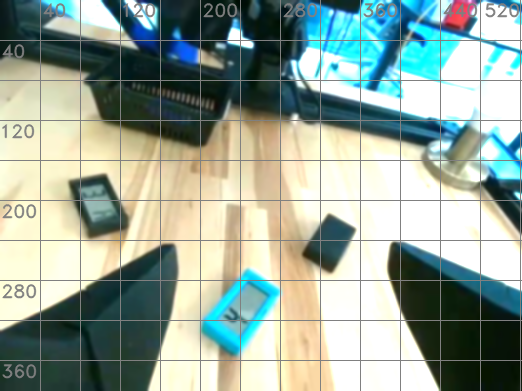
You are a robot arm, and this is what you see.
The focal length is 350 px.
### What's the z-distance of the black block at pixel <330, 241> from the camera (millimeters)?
Roughly 353 mm

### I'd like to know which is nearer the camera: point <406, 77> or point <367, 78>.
Point <367, 78>

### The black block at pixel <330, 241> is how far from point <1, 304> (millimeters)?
Roughly 276 mm

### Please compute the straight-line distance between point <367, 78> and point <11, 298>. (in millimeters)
Roughly 2897 mm

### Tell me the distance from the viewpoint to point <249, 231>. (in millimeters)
Roughly 357 mm

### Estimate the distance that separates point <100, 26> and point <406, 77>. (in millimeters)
Roughly 3505 mm

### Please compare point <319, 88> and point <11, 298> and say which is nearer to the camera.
Point <11, 298>

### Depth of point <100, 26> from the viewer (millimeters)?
Roughly 616 mm

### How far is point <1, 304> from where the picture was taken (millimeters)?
Roughly 244 mm

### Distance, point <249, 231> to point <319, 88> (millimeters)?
Roughly 402 mm

